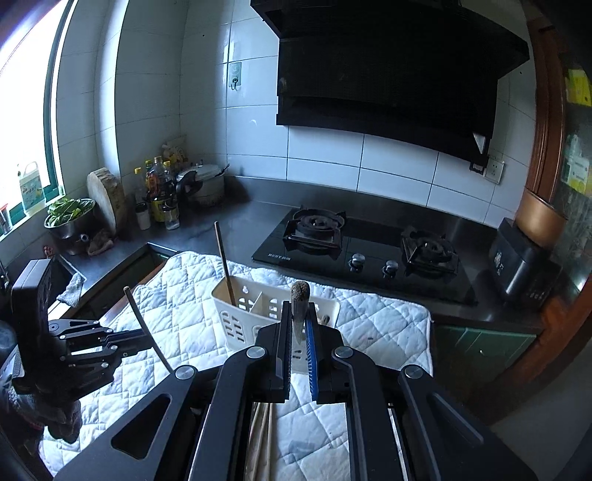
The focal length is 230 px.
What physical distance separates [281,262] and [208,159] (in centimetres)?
78.4

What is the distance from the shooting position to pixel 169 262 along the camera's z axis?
24.21 inches

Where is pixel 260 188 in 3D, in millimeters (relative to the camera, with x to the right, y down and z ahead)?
(-165, -304, 1058)

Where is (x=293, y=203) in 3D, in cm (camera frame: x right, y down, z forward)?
(-0.9, -22.7, 105.0)

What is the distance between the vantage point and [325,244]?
76.0cm

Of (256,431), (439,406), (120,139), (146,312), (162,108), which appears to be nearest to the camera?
(439,406)

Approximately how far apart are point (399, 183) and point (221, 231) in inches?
29.73

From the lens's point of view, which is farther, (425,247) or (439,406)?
(425,247)

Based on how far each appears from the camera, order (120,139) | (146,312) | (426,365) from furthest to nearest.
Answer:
(120,139) > (146,312) > (426,365)

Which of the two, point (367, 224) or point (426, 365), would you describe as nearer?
point (426, 365)

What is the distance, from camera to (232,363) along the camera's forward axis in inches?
2.74

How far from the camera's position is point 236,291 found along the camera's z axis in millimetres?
380

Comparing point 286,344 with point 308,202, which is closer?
point 286,344

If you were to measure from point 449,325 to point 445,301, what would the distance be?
73mm

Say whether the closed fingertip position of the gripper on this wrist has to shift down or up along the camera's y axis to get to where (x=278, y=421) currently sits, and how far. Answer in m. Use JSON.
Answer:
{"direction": "down", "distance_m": 0.232}

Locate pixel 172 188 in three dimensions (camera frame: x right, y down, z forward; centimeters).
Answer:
(-50.6, -26.2, 81.9)

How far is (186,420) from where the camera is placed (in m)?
0.047

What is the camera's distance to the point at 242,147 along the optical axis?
3.290 feet

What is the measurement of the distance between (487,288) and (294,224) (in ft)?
2.475

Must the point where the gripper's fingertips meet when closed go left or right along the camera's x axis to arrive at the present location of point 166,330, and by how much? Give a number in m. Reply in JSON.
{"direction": "left", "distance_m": 0.279}

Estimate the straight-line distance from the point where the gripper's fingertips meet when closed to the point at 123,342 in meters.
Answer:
0.186

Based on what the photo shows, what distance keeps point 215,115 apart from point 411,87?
901 millimetres

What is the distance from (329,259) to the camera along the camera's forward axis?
0.707 meters

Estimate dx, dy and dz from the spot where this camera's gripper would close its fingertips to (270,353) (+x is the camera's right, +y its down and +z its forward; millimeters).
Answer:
(-10, 2, -50)

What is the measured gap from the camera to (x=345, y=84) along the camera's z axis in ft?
2.141

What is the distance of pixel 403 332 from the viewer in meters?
0.441

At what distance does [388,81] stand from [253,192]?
31.04 inches
